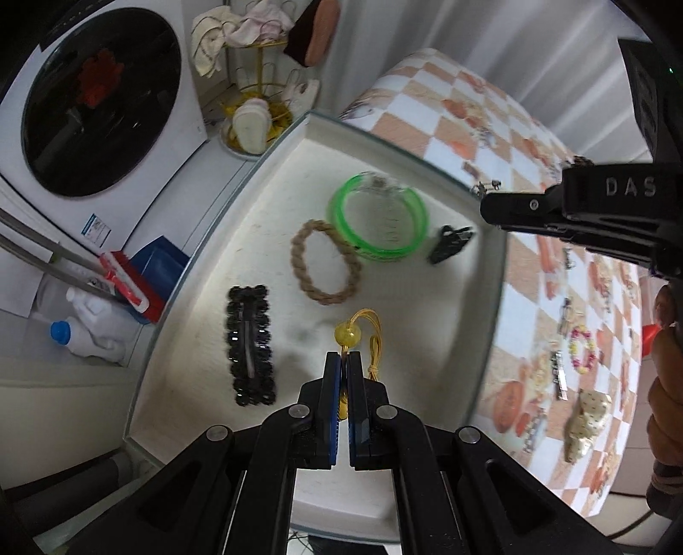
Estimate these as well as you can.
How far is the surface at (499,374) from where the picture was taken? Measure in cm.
20.5
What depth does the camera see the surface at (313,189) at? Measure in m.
0.205
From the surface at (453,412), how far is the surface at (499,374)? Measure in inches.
2.9
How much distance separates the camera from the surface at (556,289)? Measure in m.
0.250
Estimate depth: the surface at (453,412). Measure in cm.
16.8
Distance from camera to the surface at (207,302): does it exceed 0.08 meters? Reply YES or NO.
YES
